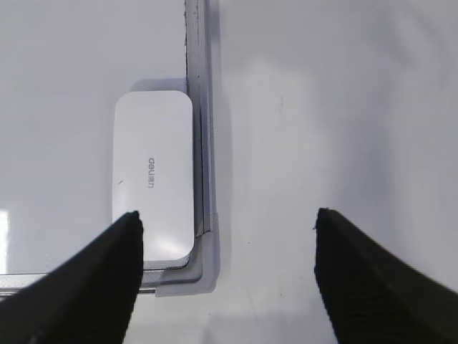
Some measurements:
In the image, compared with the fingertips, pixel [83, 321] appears lower.
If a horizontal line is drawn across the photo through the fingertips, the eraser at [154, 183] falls above it.
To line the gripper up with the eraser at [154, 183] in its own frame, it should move 5 cm to the left and 5 cm down.
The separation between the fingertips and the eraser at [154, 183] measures 15 cm.
